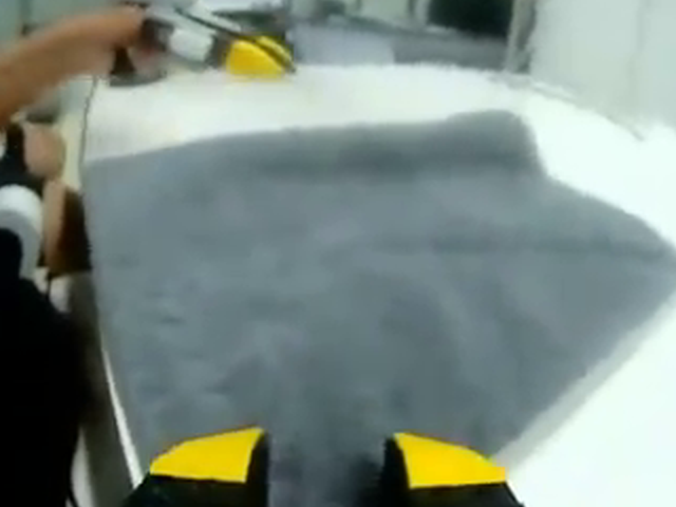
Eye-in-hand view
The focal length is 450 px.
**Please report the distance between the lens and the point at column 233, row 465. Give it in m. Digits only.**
0.091

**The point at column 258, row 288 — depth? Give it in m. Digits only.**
0.205

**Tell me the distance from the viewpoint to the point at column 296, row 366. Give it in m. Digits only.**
0.166

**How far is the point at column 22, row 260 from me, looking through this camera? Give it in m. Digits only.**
0.457

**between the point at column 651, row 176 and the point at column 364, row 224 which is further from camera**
point at column 651, row 176

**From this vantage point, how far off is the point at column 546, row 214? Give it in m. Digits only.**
0.298

